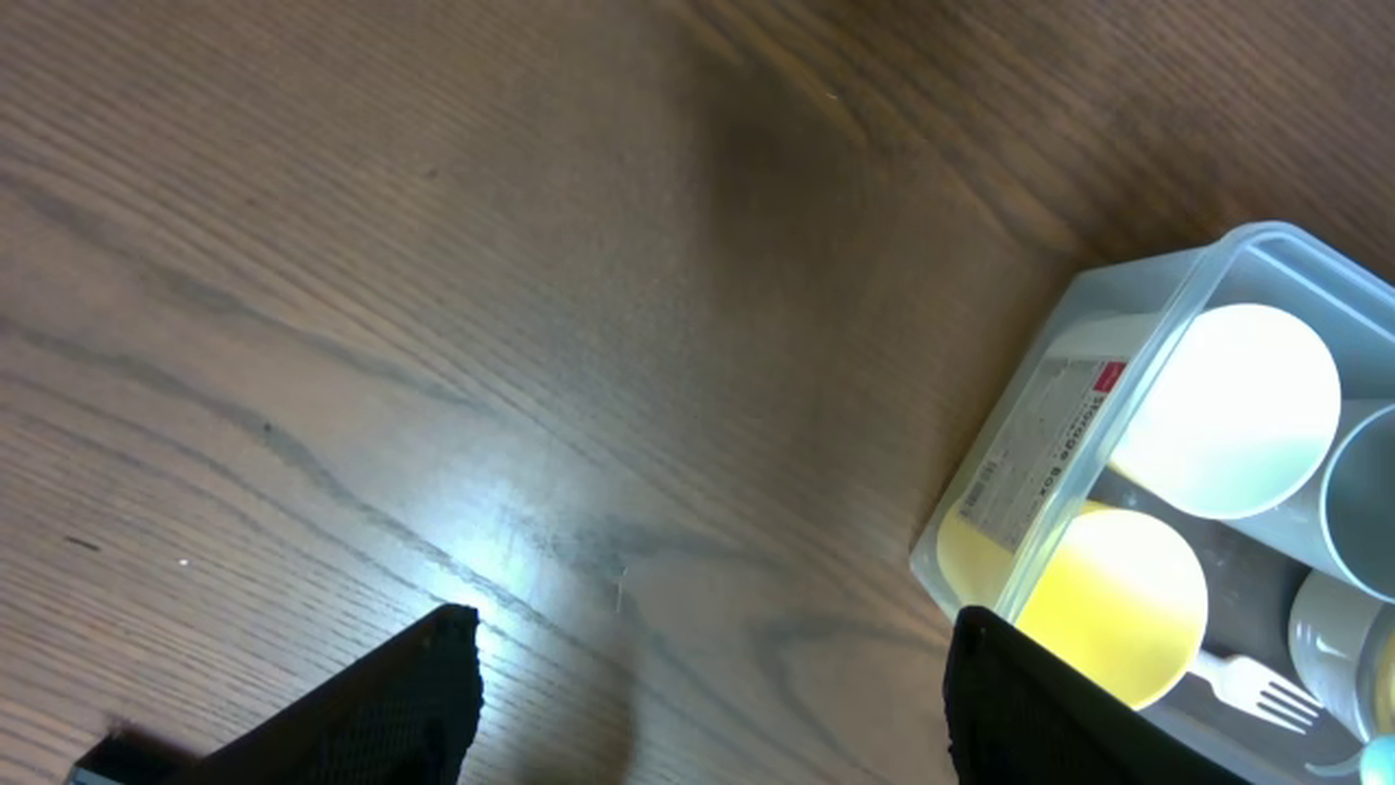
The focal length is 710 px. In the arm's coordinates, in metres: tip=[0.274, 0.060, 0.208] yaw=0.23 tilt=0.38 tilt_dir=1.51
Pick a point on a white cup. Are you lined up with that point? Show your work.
White cup: at (1232, 426)
Where the gripper would land: (643, 422)
Error right in the picture ≈ 0.202 m
Error up in the picture ≈ 0.010 m
Picture right, in the arm's axes = (cos(yaw), sin(yaw)) = (cos(0.23), sin(0.23)) = (0.974, 0.228)
Picture up, in the arm's axes = (-sin(yaw), cos(yaw)) = (-0.228, 0.974)
Move = error right × picture right + error up × picture up = 0.202 × (0.974, 0.228) + 0.010 × (-0.228, 0.974) = (0.194, 0.056) m
New position = tip + move = (0.274, 0.060) + (0.194, 0.056) = (0.468, 0.116) m
Distance to move = √(0.194² + 0.056²) = 0.202 m
Lined up (within 0.02 m)? 0.202 ≥ 0.02, so no
